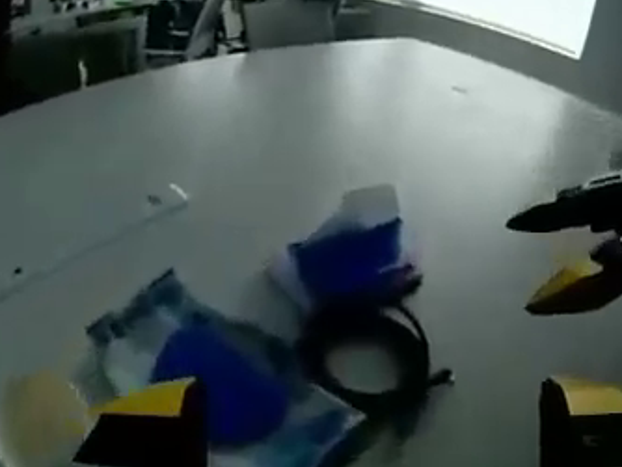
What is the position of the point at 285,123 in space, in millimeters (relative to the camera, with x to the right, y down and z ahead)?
(-50, -199, 709)

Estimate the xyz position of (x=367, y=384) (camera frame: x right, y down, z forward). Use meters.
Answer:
(0.043, 0.128, 0.317)

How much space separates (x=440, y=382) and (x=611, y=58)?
2.065 meters

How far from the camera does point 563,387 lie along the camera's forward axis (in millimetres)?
82

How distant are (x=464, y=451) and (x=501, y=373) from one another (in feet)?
0.299

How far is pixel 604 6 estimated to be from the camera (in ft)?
4.365

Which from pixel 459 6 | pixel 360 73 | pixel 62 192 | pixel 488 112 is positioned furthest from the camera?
pixel 459 6

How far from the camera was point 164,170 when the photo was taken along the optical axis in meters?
0.571

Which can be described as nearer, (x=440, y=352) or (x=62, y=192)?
(x=440, y=352)

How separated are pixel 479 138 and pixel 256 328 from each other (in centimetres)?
58.7

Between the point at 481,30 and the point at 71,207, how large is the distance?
2.321 metres

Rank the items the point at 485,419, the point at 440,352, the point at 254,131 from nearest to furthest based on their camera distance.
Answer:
the point at 485,419
the point at 440,352
the point at 254,131

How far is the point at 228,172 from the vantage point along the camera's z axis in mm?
568

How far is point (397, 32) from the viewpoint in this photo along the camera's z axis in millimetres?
2395

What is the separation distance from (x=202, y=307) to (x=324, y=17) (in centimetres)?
163.5

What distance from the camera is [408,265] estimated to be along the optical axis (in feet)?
1.318

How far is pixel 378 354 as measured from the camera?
13.36 inches

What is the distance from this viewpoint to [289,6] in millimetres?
1488

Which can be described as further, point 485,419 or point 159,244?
point 159,244

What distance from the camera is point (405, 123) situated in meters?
0.739

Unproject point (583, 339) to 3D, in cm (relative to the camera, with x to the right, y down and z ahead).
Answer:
(28.6, 12.4, 34.2)

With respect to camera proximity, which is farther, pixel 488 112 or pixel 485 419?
pixel 488 112

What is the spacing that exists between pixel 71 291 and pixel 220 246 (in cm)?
18.7
